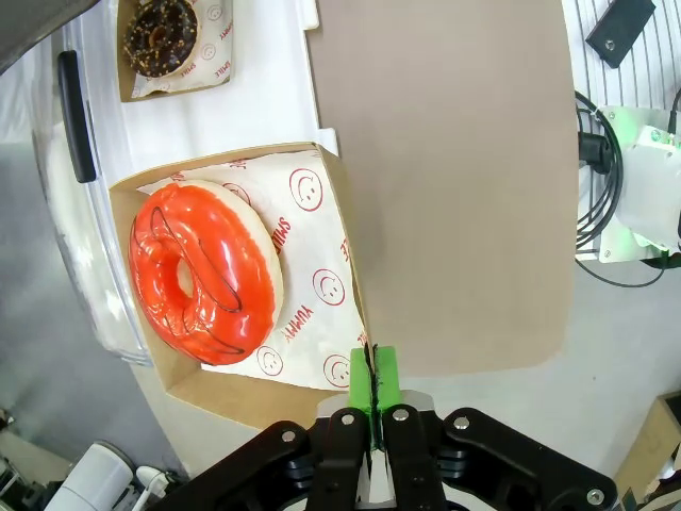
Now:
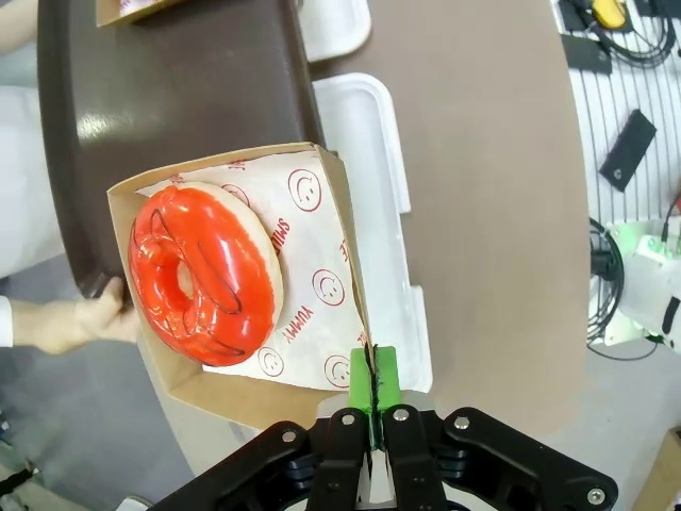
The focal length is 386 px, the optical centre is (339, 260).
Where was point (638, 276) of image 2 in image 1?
[641, 172]
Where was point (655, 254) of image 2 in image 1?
[662, 145]
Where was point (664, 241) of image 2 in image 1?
[672, 133]
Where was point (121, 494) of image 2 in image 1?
[90, 441]
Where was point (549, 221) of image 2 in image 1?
[515, 59]
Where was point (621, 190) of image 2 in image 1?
[615, 66]
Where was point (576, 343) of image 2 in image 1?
[561, 238]
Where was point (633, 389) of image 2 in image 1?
[625, 344]
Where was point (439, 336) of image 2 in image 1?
[366, 212]
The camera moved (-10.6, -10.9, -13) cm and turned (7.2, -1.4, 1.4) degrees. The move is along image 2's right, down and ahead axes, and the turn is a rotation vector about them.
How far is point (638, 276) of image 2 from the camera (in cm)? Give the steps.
Same point in image 1: (641, 172)
Lens distortion: too large to triangulate
Estimated depth ≈ 52.4 cm
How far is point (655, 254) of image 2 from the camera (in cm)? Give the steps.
Same point in image 1: (662, 145)
Lens distortion: too large to triangulate
Estimated depth ≈ 50.6 cm
